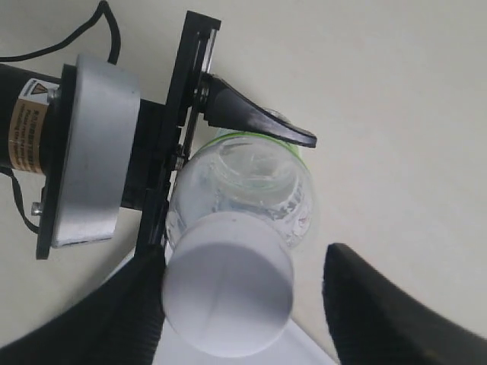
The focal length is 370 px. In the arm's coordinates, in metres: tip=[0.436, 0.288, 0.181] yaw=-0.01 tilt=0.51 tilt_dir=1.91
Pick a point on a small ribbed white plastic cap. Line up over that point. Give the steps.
Small ribbed white plastic cap: at (229, 292)
Going straight down, the gripper lands at: (247, 271)
Error right in the image ≈ 0.000 m
Error up in the image ≈ -0.001 m
Image right, in the arm's axes = (cos(yaw), sin(yaw)) = (cos(-0.01), sin(-0.01)) = (1.000, -0.010)
Image up, in the arm's axes = (-sin(yaw), cos(yaw)) = (0.010, 1.000)
Move = error right × image right + error up × image up = 0.000 × (1.000, -0.010) + (-0.001) × (0.010, 1.000) = (0.000, -0.001) m
Goal = tip + move = (0.436, 0.288) + (0.000, -0.001) = (0.436, 0.287) m
Length of the move = √(0.000² + (-0.001)²) = 0.001 m
Lined up before moving (within 0.02 m)? 0.001 < 0.02, so yes
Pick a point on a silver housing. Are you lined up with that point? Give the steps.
Silver housing: at (87, 152)
Going straight down, the gripper lands at: (247, 271)
Error right in the image ≈ -0.054 m
Error up in the image ≈ 0.037 m
Image right, in the arm's axes = (cos(yaw), sin(yaw)) = (cos(-0.01), sin(-0.01)) = (1.000, -0.010)
Image up, in the arm's axes = (-sin(yaw), cos(yaw)) = (0.010, 1.000)
Move = error right × image right + error up × image up = -0.054 × (1.000, -0.010) + 0.037 × (0.010, 1.000) = (-0.054, 0.038) m
Goal = tip + move = (0.436, 0.288) + (-0.054, 0.038) = (0.382, 0.326) m
Length of the move = √((-0.054)² + 0.038²) = 0.066 m
Lined up (within 0.02 m)? 0.066 ≥ 0.02, so no
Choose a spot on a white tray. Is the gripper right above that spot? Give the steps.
White tray: at (308, 353)
Going straight down, the gripper lands at: (247, 271)
Error right in the image ≈ 0.021 m
Error up in the image ≈ -0.092 m
Image right, in the arm's axes = (cos(yaw), sin(yaw)) = (cos(-0.01), sin(-0.01)) = (1.000, -0.010)
Image up, in the arm's axes = (-sin(yaw), cos(yaw)) = (0.010, 1.000)
Move = error right × image right + error up × image up = 0.021 × (1.000, -0.010) + (-0.092) × (0.010, 1.000) = (0.020, -0.092) m
Goal = tip + move = (0.436, 0.288) + (0.020, -0.092) = (0.456, 0.196) m
Length of the move = √(0.020² + (-0.092)²) = 0.094 m
Lined up (within 0.02 m)? 0.094 ≥ 0.02, so no
